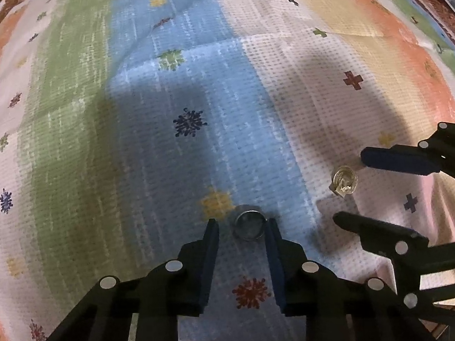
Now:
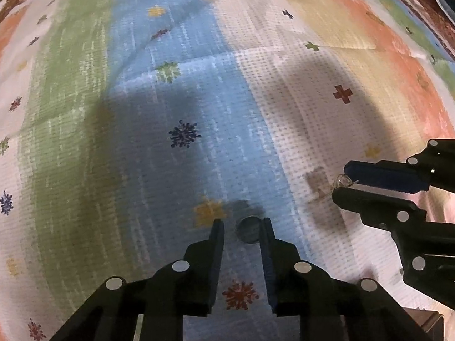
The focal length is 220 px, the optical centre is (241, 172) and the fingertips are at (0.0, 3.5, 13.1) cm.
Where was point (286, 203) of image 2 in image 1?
[298, 192]
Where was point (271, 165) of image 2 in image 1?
[282, 153]
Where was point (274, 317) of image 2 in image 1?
[285, 317]
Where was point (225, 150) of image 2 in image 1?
[233, 138]
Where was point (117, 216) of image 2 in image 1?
[119, 210]
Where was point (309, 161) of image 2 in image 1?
[322, 148]
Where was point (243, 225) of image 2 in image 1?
[254, 217]
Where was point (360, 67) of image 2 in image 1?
[369, 54]
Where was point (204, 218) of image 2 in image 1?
[211, 211]
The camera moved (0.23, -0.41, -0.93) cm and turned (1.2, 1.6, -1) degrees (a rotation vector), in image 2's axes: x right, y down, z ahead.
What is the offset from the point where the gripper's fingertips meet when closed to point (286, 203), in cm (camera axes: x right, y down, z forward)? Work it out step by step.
In image 1: (298, 192)
Lens distortion: small
Corrected for the turn = (298, 192) rotated by (-1.2, -1.6, 1) degrees = (291, 197)
Parallax in y = 197 - 203 = -6 px, too small to triangulate
Estimated depth ≈ 14.7 cm
Right of the camera = (x - centre x) * depth / focal length = (286 - 241) * 14.7 / 220 = 3.0 cm
Down from the camera = (y - centre y) * depth / focal length = (203 - 172) * 14.7 / 220 = 2.1 cm
Offset = (right, down, depth) - fingertips = (3.0, 2.1, 14.7) - (0.0, 3.5, 13.1) = (3.0, -1.4, 1.6) cm
Is that point where the fingertips would close? no
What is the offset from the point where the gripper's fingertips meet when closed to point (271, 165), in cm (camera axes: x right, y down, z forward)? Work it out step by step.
In image 1: (282, 153)
Lens distortion: small
Corrected for the turn = (282, 153) rotated by (-1.2, -1.6, 1) degrees = (276, 158)
Parallax in y = 158 - 165 = -7 px, too small to triangulate
Estimated depth ≈ 15.2 cm
Right of the camera = (x - centre x) * depth / focal length = (271 - 241) * 15.2 / 220 = 2.1 cm
Down from the camera = (y - centre y) * depth / focal length = (165 - 172) * 15.2 / 220 = -0.5 cm
Offset = (right, down, depth) - fingertips = (2.1, -0.5, 15.2) - (0.0, 3.5, 13.1) = (2.1, -4.0, 2.1) cm
Is that point where the fingertips would close? no
